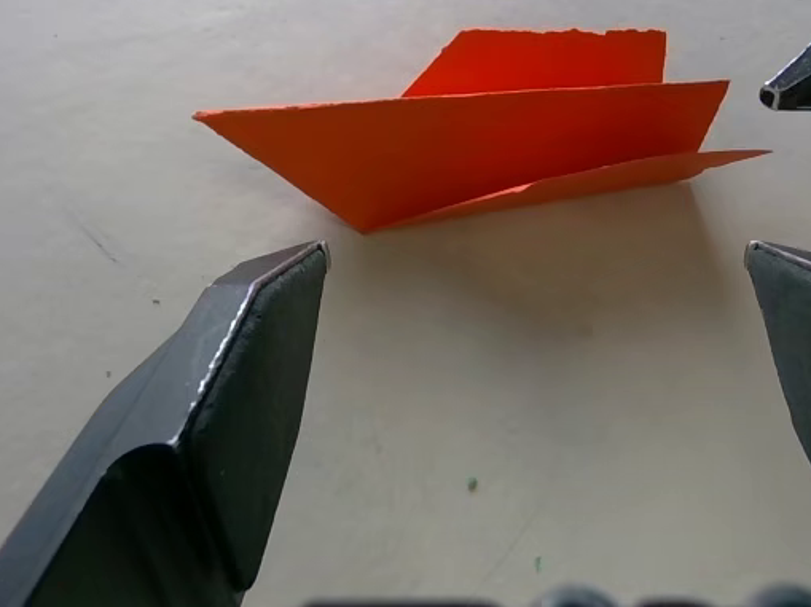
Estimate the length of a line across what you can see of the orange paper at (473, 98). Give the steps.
True size ~ 5.1 cm
Endpoints: (463, 32), (492, 211)
Size in pixels = sqrt((492 - 463)**2 + (211 - 32)**2) = 181 px
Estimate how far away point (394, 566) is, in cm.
13.1
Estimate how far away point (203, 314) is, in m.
0.07
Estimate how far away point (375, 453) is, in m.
0.14
